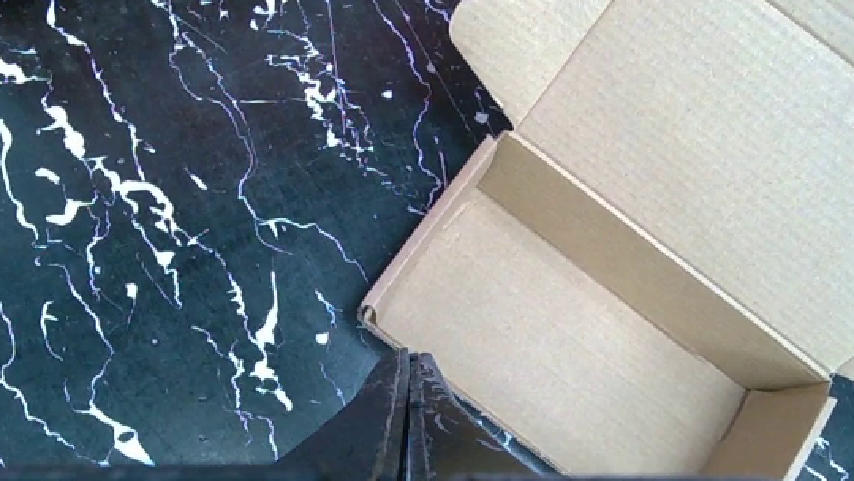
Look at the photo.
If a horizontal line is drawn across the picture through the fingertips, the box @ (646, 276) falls above it.
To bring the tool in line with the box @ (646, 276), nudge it right.
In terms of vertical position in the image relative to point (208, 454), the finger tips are further up.
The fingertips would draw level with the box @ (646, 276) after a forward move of 10.3cm.
